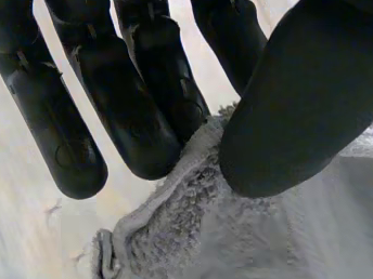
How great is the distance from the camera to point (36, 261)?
1.671 feet

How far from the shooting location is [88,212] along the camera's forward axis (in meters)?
0.53

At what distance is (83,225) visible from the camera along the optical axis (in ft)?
1.72

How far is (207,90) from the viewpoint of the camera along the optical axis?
600mm

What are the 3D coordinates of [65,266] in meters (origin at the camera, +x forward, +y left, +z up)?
(0.508, 0.147, -0.155)

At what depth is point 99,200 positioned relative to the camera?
1.754 feet

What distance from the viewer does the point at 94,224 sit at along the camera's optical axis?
0.53 m

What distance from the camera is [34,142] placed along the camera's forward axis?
55.3cm

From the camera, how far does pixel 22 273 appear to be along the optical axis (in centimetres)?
50.4

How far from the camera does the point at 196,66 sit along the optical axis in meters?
0.61
